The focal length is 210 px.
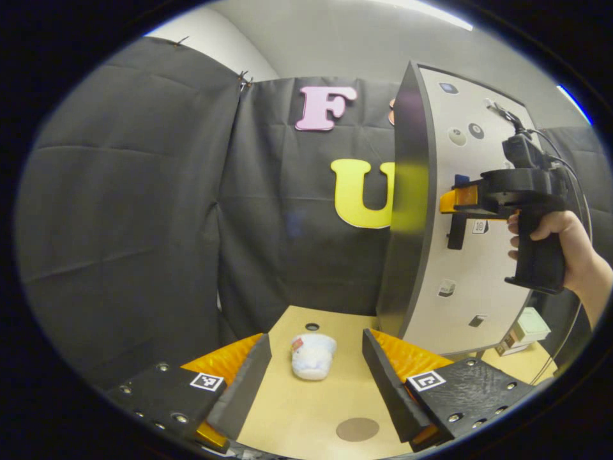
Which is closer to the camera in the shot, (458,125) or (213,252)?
(458,125)

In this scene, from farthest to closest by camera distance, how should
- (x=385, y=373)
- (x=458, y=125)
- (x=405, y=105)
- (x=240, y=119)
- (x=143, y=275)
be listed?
(x=240, y=119)
(x=143, y=275)
(x=405, y=105)
(x=458, y=125)
(x=385, y=373)

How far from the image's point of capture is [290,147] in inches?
36.77

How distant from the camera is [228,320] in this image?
3.732ft

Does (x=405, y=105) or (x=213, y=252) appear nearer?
(x=405, y=105)

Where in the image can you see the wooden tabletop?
(298, 415)

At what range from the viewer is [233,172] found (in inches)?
38.79

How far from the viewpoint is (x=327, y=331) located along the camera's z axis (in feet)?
2.361

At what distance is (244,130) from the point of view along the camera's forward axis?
948 millimetres

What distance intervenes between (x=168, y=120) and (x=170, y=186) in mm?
385

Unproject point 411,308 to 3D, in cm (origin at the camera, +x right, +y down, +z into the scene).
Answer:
(21.7, 18.5, 35.6)

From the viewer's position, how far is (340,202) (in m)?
0.878

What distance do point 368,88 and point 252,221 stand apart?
1.019 meters

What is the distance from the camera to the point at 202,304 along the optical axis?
3.073ft

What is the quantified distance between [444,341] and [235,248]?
1.008 m

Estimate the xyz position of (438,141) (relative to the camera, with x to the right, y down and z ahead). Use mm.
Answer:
(246, -194, 293)

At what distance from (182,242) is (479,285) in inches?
43.86

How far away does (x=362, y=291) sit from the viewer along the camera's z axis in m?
0.903
